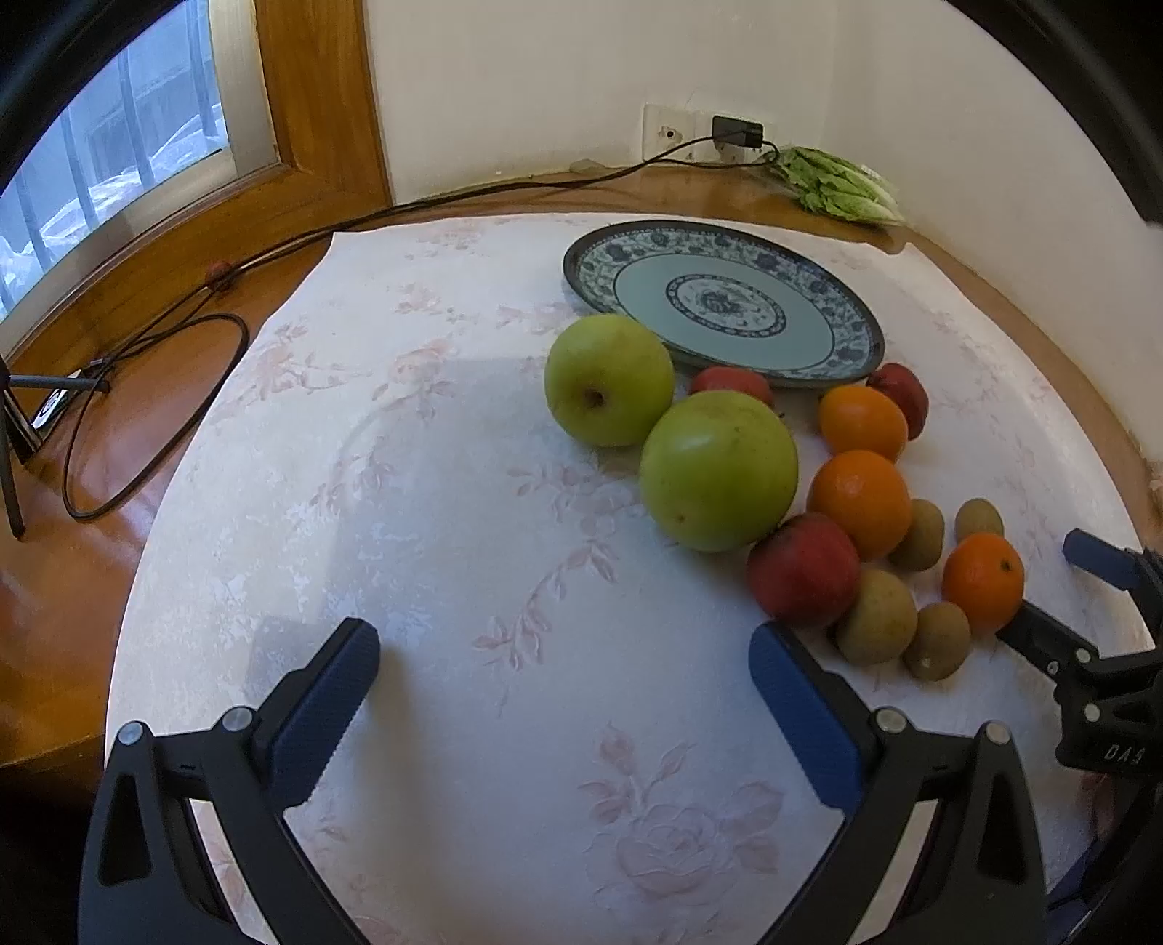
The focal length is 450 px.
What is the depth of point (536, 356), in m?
0.185
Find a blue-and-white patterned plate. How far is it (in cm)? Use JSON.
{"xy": [725, 296], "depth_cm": 21.7}
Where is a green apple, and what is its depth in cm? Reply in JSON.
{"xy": [608, 368], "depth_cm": 12.7}
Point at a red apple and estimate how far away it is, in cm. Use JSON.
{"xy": [805, 569], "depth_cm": 9.7}
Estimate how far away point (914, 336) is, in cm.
22.0
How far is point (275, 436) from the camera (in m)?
0.159
